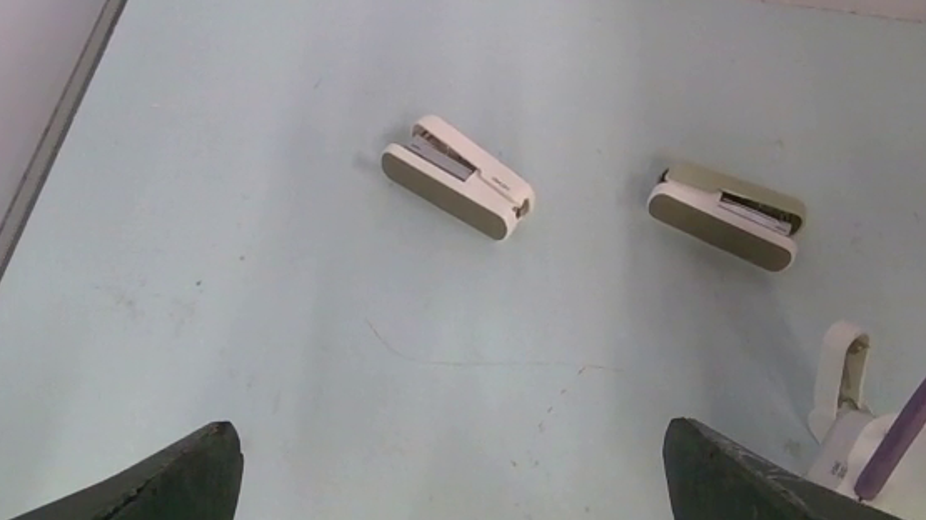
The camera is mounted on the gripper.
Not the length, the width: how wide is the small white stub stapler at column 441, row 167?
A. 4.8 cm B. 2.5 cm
A
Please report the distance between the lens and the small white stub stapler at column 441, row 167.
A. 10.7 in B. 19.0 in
B
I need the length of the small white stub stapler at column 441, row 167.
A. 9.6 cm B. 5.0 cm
A
